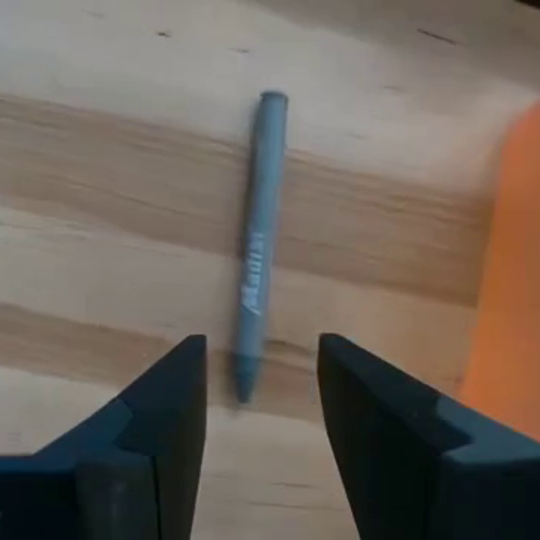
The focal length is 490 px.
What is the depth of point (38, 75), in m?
0.133
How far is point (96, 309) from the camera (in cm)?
13.8
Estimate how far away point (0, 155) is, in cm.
13.3
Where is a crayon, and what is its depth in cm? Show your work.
Pixel: (255, 239)
Edges: (245, 404), (272, 92)
Size in pixels = √((272 − 245)² + (404 − 92)²) = 313 px
Physical size ≈ 9.1 cm
Depth = focal length × physical size / size in pixels = 490 × 9.1 / 313 = 14.2 cm
